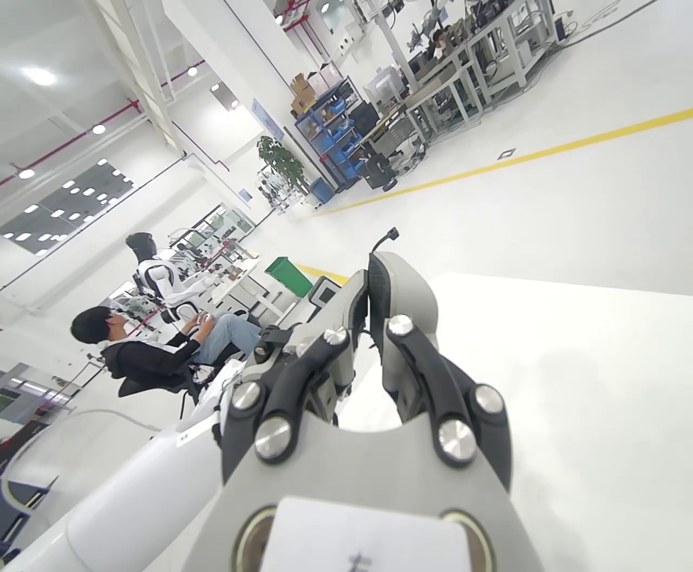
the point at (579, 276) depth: 104.2 cm
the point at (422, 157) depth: 359.3 cm
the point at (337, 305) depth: 10.6 cm
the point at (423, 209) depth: 242.9 cm
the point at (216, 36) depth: 428.2 cm
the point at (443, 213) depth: 214.8 cm
